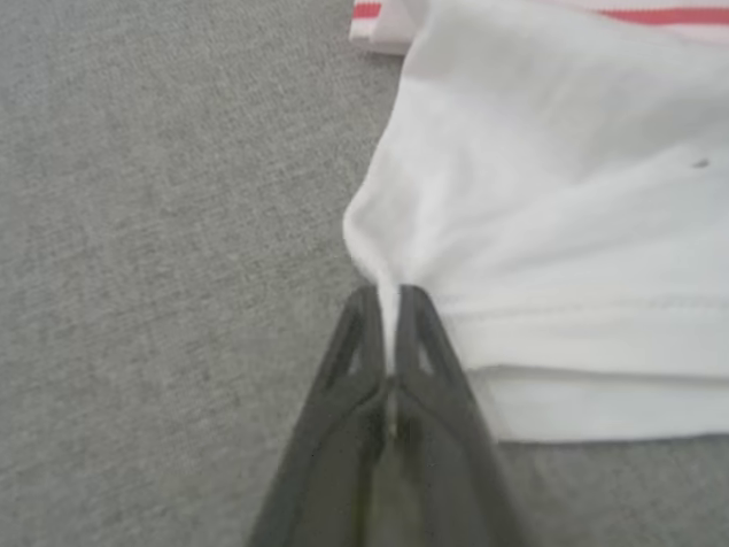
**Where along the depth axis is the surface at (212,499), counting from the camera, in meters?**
Estimated at 0.091 m.

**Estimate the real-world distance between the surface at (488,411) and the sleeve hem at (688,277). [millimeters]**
Just about 42 mm.

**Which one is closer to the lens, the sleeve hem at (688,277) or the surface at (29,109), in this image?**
The nearer one is the sleeve hem at (688,277).

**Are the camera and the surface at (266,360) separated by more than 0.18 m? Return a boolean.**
False

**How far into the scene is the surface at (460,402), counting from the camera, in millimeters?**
Maybe 79 mm.

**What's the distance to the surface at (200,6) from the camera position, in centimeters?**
Roughly 15.0 cm.

